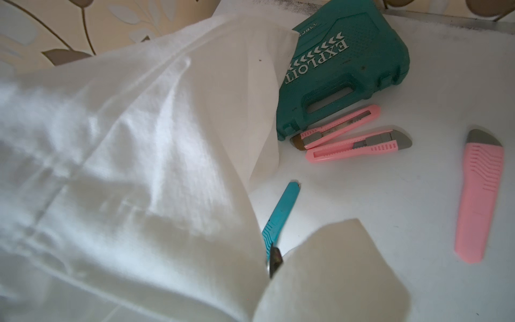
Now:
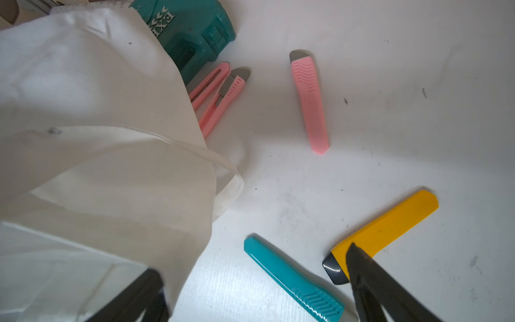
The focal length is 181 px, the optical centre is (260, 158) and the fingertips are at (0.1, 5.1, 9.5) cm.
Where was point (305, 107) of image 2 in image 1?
[468, 204]
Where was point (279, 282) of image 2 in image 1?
out of view
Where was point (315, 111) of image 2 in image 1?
[482, 215]
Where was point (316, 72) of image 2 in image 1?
[501, 169]
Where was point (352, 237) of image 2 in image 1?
out of view
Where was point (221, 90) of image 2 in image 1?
[368, 140]
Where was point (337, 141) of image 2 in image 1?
[494, 256]
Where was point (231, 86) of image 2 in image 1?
[380, 144]
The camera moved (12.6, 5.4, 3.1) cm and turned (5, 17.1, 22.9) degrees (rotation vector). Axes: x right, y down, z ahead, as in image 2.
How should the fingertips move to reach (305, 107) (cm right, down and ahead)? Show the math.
Same point in image 1: (468, 204)
Lens distortion: small
Without the rotation = (468, 204) rotated by (-5, -17.1, -22.9) degrees = (378, 151)
Parallax in x = 378 - 305 = 73 px
Pixels from centre = 378 - 260 = 118 px
Depth = (focal length * move right - pixels from centre * move ahead) / parallax = (181 * 12.6 - 118 * 3.1) / 73 = (2280.6 - 365.8) / 73 = 1914.8 / 73 = 26.2 cm
Right of the camera: about 6.4 cm
Down from the camera: about -6.8 cm
From the fingertips = (right, down, depth) - fingertips = (6.4, -6.8, 26.2) - (0.1, 5.1, 9.5) = (6.3, -11.9, 16.7) cm
Between the fingers? no
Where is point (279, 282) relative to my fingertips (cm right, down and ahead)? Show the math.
Same point in image 1: out of view, so can't triangulate
Depth by eye: about 23.6 cm
Right of the camera: about 2.4 cm
Down from the camera: about 15.1 cm
From the fingertips = (right, down, depth) - fingertips = (2.4, 15.1, 23.6) - (0.1, 5.1, 9.5) = (2.3, 10.0, 14.1) cm
Between the fingers? no
